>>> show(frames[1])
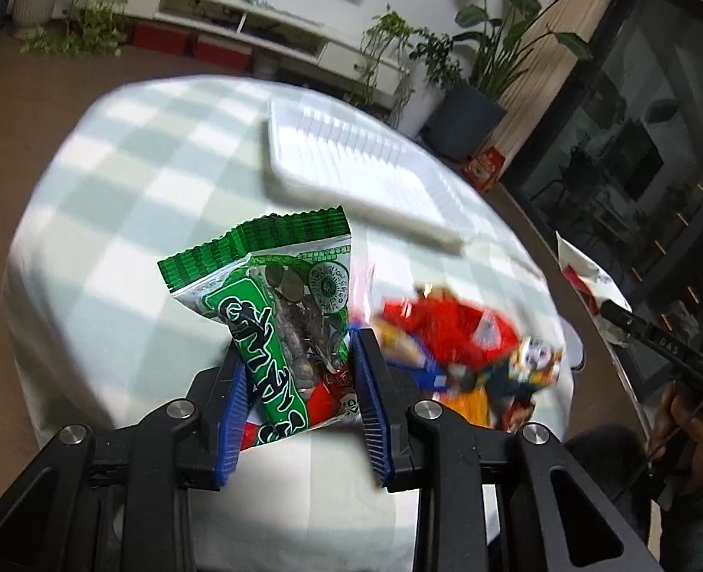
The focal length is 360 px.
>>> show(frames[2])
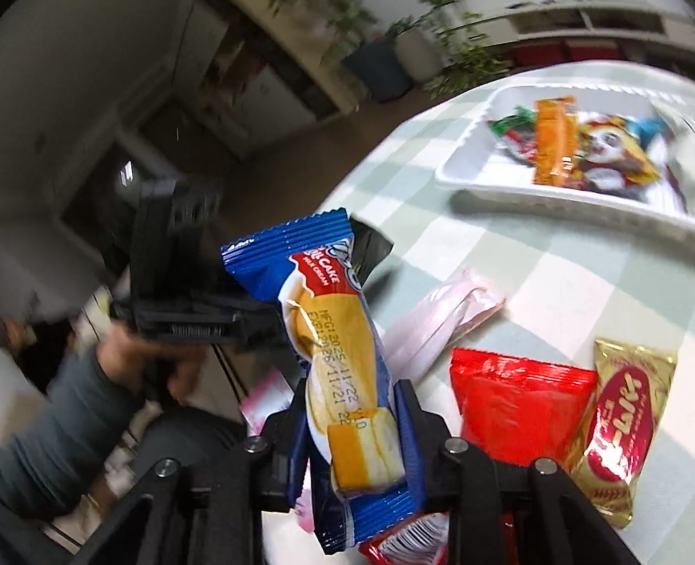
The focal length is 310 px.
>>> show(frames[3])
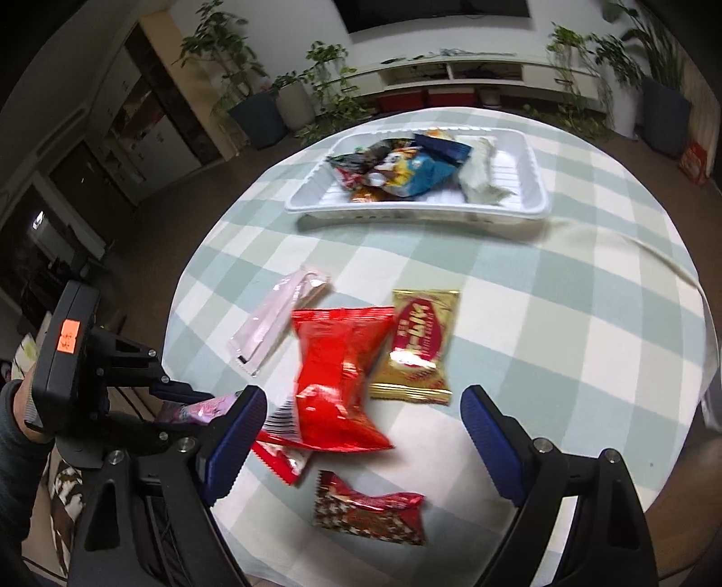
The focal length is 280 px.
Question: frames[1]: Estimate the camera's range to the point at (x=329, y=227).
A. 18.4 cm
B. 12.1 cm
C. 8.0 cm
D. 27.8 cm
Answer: B

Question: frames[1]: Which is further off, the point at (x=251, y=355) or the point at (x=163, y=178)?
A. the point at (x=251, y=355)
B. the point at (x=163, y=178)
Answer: B

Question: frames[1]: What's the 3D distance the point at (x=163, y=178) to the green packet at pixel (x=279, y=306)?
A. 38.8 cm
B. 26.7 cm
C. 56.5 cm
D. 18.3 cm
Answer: B

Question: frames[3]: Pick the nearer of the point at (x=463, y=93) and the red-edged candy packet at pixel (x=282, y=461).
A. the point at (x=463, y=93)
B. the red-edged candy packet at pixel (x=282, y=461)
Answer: B

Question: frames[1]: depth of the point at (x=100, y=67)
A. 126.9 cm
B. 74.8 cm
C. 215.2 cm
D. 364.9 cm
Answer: A

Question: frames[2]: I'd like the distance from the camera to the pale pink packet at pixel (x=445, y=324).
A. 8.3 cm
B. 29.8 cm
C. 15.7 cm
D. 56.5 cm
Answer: C

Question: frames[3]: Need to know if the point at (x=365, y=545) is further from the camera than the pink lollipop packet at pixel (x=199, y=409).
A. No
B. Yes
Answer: A

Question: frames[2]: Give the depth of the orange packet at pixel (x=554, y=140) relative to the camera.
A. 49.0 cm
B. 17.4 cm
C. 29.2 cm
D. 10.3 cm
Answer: B

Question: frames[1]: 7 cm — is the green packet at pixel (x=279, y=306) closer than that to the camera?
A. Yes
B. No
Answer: B

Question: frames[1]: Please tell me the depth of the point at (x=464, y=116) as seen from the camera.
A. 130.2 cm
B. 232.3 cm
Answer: B

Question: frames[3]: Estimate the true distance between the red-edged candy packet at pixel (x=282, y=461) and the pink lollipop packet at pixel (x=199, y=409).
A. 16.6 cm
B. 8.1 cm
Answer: B

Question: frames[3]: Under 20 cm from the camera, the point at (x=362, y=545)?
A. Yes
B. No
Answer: A

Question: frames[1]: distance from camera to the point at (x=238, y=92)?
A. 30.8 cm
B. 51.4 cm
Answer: B

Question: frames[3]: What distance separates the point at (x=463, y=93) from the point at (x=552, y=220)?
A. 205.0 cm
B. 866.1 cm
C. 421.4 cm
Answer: A

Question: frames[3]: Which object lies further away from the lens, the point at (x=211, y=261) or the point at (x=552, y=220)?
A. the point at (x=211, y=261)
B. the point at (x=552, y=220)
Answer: A

